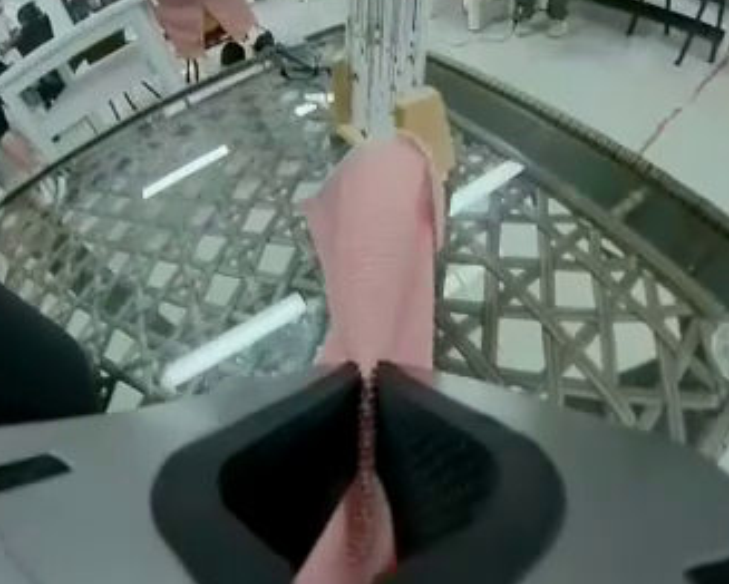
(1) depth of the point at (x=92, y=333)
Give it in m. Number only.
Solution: 0.218
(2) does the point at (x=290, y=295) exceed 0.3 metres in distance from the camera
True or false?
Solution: False
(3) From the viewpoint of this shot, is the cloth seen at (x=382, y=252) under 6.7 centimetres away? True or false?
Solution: False
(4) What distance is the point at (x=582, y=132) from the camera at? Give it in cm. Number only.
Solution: 19.7
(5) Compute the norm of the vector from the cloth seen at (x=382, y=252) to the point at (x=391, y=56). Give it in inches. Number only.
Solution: 5.0
